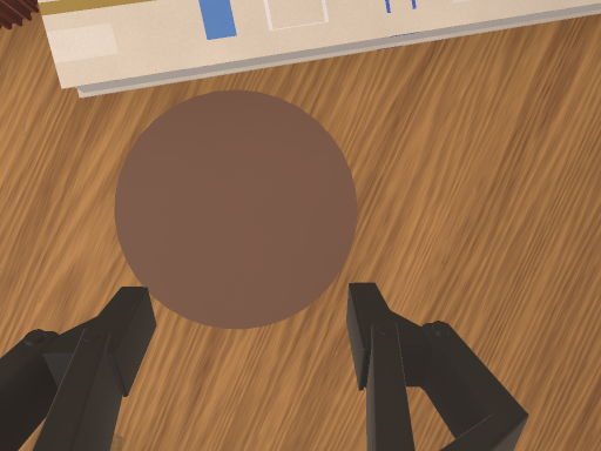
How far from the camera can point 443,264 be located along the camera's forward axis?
0.586ft

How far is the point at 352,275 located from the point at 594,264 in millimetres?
122

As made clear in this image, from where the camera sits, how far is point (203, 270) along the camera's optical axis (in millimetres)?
158

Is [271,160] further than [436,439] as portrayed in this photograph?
No

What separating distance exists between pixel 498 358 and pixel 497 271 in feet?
0.141

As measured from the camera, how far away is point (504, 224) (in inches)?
7.13

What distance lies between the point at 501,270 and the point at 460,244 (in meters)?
0.025

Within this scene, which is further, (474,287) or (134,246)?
(474,287)

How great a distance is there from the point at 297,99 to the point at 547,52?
0.377 feet

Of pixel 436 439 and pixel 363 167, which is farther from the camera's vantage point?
pixel 436 439

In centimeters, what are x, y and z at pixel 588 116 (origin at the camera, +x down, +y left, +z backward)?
(-5.0, -13.3, -18.2)

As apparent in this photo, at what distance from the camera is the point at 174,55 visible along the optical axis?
0.136 metres

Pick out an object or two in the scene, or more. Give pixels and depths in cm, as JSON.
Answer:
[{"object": "coaster", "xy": [235, 209], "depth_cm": 15.8}]

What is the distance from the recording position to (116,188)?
150 mm

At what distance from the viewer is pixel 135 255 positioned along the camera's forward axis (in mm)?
154

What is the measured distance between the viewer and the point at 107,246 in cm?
15.6

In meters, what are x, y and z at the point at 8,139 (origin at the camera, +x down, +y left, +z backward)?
(-0.032, 0.108, -0.146)

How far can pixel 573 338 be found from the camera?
194 millimetres
